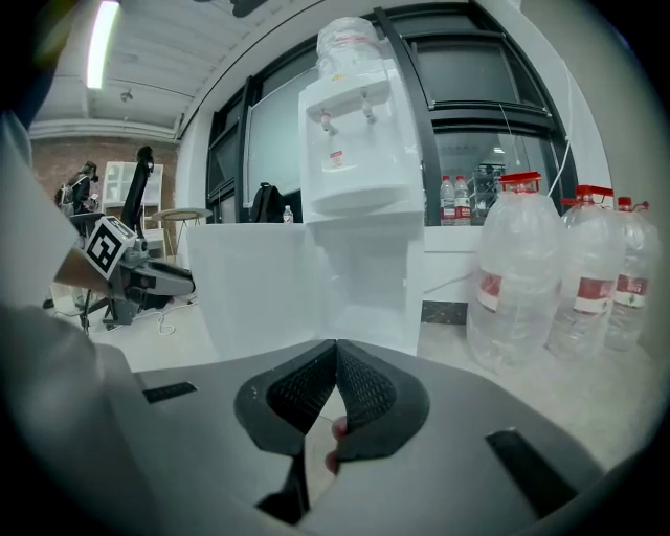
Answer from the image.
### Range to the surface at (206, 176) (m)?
About 1.754 meters

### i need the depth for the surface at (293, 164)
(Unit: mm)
About 1150 millimeters

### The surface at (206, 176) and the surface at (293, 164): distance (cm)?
About 171.7 centimeters

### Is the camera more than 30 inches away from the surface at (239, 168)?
Yes

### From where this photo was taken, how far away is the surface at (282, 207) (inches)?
About 45.5 inches

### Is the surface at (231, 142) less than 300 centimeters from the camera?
Yes

